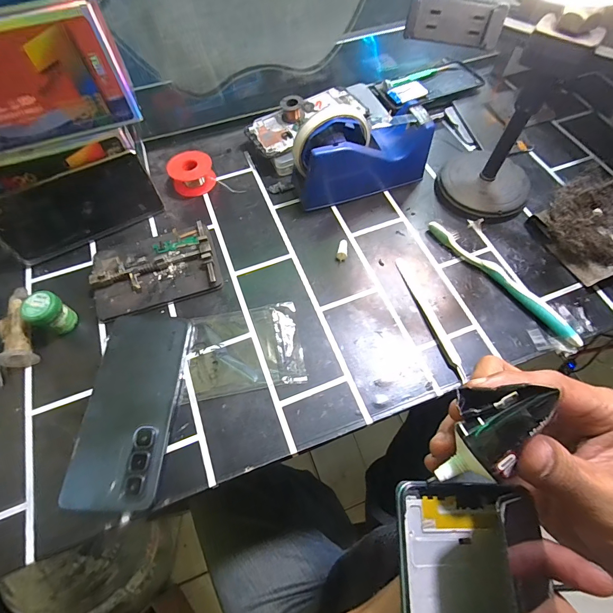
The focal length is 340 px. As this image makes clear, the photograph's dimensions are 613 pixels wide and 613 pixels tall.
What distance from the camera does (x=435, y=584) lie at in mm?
146

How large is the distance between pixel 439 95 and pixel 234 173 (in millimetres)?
310

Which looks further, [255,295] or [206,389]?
[255,295]

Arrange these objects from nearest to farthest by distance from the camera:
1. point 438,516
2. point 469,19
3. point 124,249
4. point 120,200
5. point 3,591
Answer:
point 438,516 < point 469,19 < point 124,249 < point 120,200 < point 3,591

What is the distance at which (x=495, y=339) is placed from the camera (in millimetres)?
333

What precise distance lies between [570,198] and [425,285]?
17.9cm

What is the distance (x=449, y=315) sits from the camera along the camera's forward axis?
346 mm

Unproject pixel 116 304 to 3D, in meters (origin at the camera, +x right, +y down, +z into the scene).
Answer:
(-0.196, -0.002, 0.351)

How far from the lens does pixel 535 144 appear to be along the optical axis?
455mm

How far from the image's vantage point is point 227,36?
1.287 ft

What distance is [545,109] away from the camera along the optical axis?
0.475m

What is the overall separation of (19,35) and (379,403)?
42.2 centimetres

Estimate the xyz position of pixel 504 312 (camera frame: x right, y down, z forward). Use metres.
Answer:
(0.203, 0.006, 0.347)

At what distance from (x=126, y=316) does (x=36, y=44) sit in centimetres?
23.6

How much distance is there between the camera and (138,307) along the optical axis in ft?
1.148

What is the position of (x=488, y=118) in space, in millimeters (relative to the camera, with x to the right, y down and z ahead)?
(255, -262, 475)

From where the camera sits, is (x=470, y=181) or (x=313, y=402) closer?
(x=313, y=402)

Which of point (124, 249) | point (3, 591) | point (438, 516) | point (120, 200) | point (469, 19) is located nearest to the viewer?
point (438, 516)

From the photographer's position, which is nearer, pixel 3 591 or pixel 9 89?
pixel 9 89

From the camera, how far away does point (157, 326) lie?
0.339m

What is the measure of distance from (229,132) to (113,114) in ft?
0.600

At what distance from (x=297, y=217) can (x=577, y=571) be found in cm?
36.8

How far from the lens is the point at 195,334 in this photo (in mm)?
336
